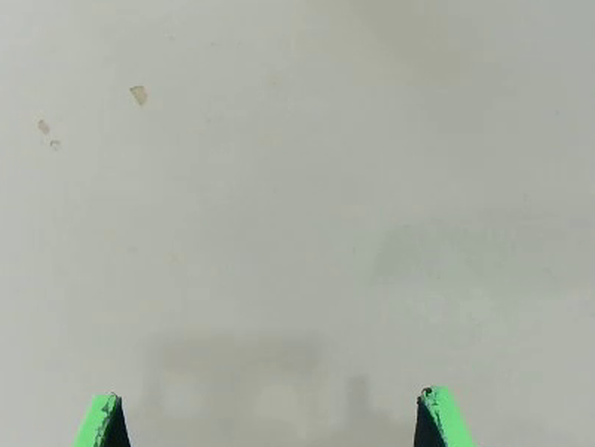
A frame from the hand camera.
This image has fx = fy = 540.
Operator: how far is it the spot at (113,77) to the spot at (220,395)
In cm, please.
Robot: 20 centimetres
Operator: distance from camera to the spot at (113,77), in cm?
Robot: 31 centimetres
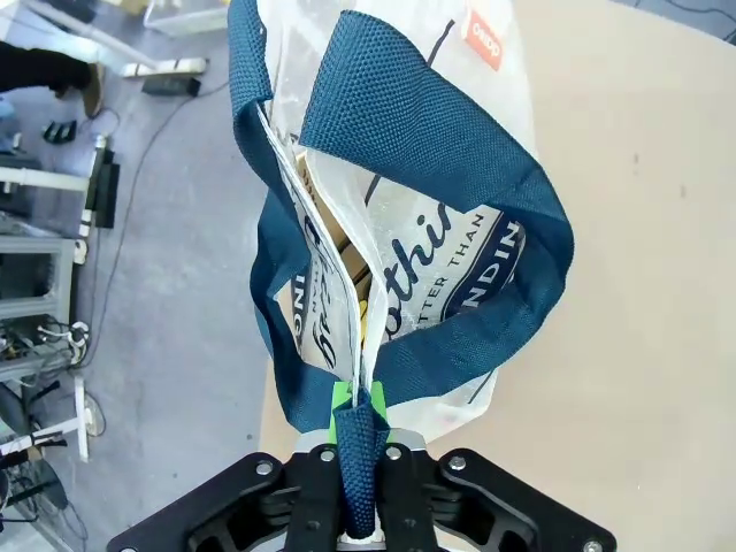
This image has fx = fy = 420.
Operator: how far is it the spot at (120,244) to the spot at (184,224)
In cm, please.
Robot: 35 centimetres
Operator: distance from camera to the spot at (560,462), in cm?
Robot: 35 centimetres
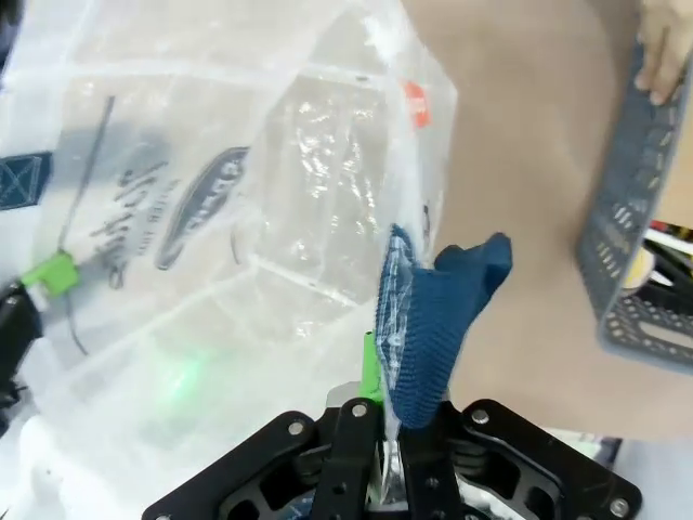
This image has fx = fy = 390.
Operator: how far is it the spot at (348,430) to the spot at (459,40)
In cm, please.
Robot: 33 centimetres
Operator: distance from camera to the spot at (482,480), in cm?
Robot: 10 centimetres
